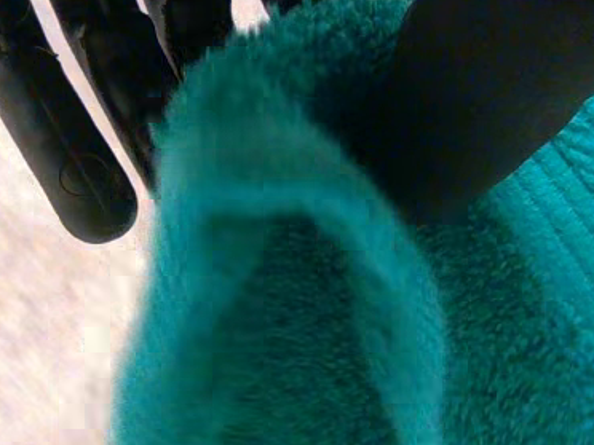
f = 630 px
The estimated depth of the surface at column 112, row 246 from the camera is sixty-five centimetres.
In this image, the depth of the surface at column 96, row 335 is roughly sixty-four centimetres.
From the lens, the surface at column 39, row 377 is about sixty-two centimetres away.
